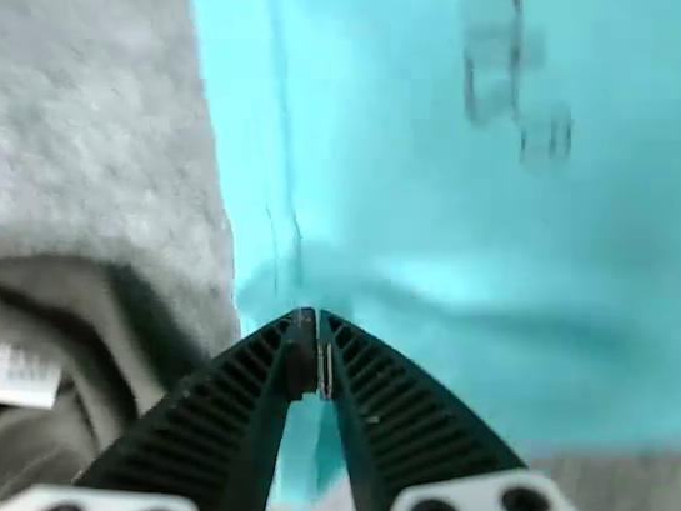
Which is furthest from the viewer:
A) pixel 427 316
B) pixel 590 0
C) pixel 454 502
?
pixel 427 316

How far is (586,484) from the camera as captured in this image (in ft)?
0.619

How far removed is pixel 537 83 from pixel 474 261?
4.6 centimetres

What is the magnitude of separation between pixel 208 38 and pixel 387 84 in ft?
0.142

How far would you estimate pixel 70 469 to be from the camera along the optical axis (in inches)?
6.54

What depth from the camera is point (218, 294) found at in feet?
0.533

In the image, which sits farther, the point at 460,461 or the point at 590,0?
the point at 590,0

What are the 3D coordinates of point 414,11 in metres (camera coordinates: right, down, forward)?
(0.016, -0.054, 0.124)

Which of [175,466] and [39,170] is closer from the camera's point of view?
[175,466]

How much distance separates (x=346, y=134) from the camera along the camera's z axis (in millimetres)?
136

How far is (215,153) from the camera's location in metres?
0.145

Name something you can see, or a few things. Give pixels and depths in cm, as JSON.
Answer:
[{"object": "olive garment", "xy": [63, 326], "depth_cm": 14.9}]

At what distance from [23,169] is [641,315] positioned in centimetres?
16.5

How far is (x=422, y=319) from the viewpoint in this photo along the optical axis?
15.2cm

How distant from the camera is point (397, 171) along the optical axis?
0.457 feet

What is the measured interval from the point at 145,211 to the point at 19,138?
0.116 ft

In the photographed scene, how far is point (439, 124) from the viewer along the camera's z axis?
135 mm

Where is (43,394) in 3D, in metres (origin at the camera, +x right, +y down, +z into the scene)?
(-0.069, 0.032, 0.134)
